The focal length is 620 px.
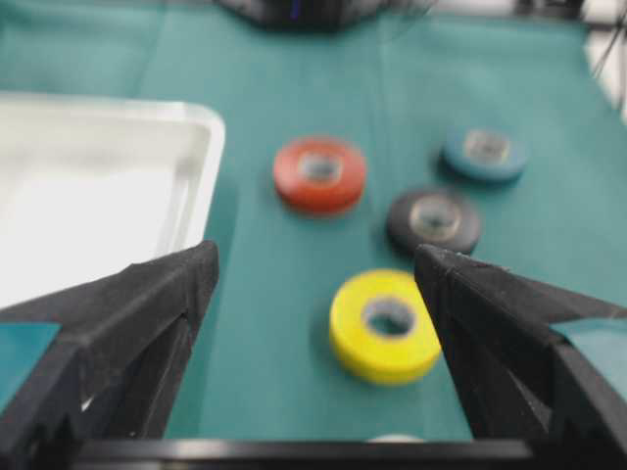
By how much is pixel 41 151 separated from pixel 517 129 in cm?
42.5

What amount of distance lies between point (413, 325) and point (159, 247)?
0.189 metres

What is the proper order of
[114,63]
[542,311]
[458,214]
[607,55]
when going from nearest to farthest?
[542,311]
[458,214]
[114,63]
[607,55]

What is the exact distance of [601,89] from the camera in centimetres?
64.8

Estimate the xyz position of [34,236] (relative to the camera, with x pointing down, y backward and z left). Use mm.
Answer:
(4, -447, 193)

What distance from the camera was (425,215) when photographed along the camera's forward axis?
47.2 centimetres

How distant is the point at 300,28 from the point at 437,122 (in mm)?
214

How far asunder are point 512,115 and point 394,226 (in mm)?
225

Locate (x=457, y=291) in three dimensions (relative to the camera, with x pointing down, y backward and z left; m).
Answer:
(0.014, -0.141, -0.035)

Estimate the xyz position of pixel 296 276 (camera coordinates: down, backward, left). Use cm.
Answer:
(3.3, -44.0, 0.5)

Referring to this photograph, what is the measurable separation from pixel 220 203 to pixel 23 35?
34.2 centimetres

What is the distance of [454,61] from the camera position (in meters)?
0.671

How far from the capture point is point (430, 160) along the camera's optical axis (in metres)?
0.546

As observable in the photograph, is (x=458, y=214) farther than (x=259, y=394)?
Yes

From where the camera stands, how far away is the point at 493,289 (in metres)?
0.122

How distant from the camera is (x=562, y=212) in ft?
1.665

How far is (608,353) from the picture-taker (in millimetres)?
88

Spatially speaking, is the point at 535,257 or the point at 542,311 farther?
the point at 535,257

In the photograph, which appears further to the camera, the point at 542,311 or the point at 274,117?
the point at 274,117

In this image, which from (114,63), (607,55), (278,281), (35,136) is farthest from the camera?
(607,55)

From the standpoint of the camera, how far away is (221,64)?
639 millimetres

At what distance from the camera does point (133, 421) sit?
0.423ft

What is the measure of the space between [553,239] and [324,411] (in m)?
0.238
